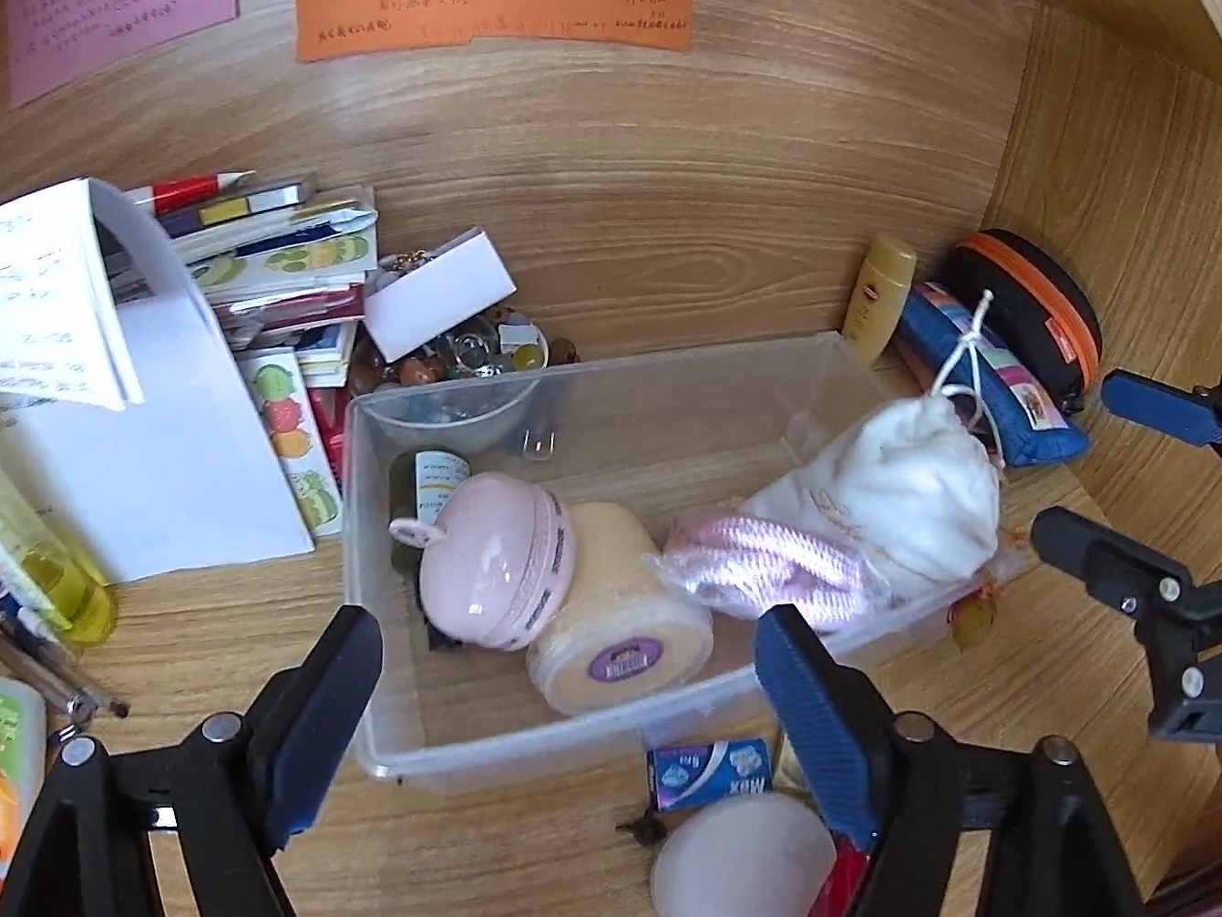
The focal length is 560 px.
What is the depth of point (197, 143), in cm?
21.0
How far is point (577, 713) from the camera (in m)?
0.200
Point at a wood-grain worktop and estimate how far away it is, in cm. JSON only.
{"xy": [498, 878], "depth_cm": 16.6}
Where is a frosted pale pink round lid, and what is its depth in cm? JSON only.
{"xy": [742, 873], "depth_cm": 14.5}
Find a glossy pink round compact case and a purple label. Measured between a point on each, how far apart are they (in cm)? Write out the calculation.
Glossy pink round compact case: at (493, 560), depth ≈ 17.3 cm
Purple label: at (621, 654), depth ≈ 18.8 cm
Offset in the image plane ≈ 5.6 cm
Depth offset = 18.8 − 17.3 = 1.5 cm
Total distance = √(offset in the image plane² + depth offset²) = √(5.6² + 1.5²) = 5.8 cm
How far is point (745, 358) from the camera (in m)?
0.273
